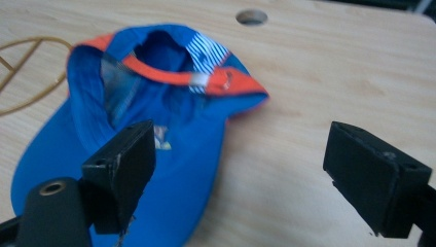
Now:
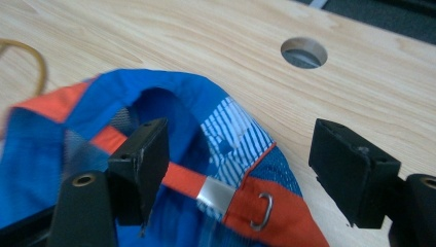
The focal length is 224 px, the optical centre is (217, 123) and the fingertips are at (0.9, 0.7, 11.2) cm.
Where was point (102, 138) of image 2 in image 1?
[127, 59]
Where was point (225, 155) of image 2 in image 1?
[203, 62]
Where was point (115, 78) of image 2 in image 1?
[130, 31]
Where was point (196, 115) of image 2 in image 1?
[182, 44]
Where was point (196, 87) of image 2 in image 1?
[180, 31]
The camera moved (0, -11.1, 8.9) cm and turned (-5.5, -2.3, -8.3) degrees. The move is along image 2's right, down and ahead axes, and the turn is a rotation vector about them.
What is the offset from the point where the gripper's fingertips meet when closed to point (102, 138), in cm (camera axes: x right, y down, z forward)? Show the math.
In image 1: (127, 59)
Lens distortion: small
With the camera's turn undone = (127, 59) rotated by (5.5, 2.3, 8.3) degrees = (146, 24)
Shift in y = 24 - 138 = -114 px
Pixels from centre = 24 - 123 = -99 px
Depth = (focal length * move down - pixels from centre * move ahead) / shift = (224 * (-11.1) - (-99) * 8.9) / (-114) = (-2486.4 - (-881.1)) / (-114) = -1605.3 / (-114) = 14.1 cm
Right of the camera = (x - centre x) * depth / focal length = (102 - 217) * 14.1 / 224 = -7.2 cm
Down from the camera = (y - centre y) * depth / focal length = (138 - 123) * 14.1 / 224 = 0.9 cm
From the fingertips = (right, down, depth) - fingertips = (-7.2, 0.9, 14.1) - (0.9, 0.7, 11.2) = (-8.1, 0.2, 2.9) cm
Would closing now pinch that exact spot? no
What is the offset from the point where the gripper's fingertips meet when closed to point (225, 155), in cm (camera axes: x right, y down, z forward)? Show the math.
In image 1: (203, 62)
Lens distortion: small
With the camera's turn undone = (203, 62) rotated by (5.5, 2.3, 8.3) degrees = (222, 38)
Shift in y = 38 - 155 = -117 px
Pixels from centre = 38 - 123 = -85 px
Depth = (focal length * move down - pixels from centre * move ahead) / shift = (224 * (-11.1) - (-85) * 8.9) / (-117) = (-2486.4 - (-756.5)) / (-117) = -1729.9 / (-117) = 14.8 cm
Right of the camera = (x - centre x) * depth / focal length = (225 - 217) * 14.8 / 224 = 0.5 cm
Down from the camera = (y - centre y) * depth / focal length = (155 - 123) * 14.8 / 224 = 2.1 cm
From the fingertips = (right, down, depth) - fingertips = (0.5, 2.1, 14.8) - (0.9, 0.7, 11.2) = (-0.4, 1.4, 3.6) cm
Would closing now pinch that exact spot? no
